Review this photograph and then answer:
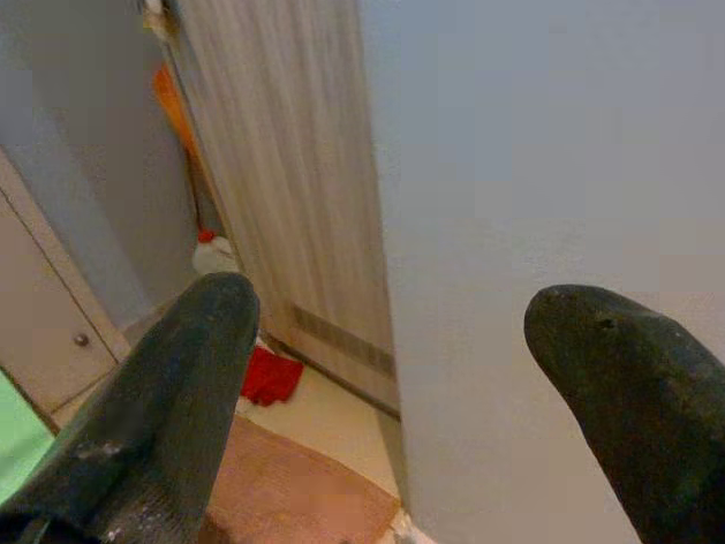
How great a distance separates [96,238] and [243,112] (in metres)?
0.567

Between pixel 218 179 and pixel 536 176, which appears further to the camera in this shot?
pixel 218 179

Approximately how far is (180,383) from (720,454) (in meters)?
0.071

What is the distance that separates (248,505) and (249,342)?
0.860 metres

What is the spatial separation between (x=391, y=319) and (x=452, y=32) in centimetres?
25.7

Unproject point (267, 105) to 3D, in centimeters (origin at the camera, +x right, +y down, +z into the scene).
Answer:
(-12.1, -21.4, 59.3)

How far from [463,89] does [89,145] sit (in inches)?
36.72

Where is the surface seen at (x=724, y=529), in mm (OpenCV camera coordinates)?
(45, 32, 58)

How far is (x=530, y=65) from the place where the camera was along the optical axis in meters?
0.218

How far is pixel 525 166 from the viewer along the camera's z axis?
251 millimetres

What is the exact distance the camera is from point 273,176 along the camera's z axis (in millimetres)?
684

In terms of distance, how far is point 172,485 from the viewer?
0.063 metres

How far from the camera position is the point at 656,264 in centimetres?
23.2

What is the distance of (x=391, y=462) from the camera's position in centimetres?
84.3

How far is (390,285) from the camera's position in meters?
0.399

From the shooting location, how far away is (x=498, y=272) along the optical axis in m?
0.308

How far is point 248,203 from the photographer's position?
2.546ft

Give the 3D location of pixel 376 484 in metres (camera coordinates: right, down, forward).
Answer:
(0.024, 0.373, 0.818)

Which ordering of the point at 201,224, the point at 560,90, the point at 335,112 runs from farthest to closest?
the point at 201,224, the point at 335,112, the point at 560,90

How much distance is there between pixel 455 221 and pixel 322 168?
12.97 inches

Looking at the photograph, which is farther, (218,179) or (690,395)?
(218,179)

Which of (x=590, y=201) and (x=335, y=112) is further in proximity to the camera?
(x=335, y=112)

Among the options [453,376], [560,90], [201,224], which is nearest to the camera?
[560,90]
